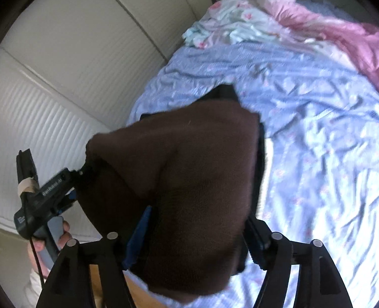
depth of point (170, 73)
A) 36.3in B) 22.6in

B

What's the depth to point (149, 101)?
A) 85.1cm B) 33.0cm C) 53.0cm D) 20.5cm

C

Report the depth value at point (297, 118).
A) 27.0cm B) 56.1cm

A

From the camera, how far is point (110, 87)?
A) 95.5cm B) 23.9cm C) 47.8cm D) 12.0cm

A

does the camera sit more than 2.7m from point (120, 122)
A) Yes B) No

B

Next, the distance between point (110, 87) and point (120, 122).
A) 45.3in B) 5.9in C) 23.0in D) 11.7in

D

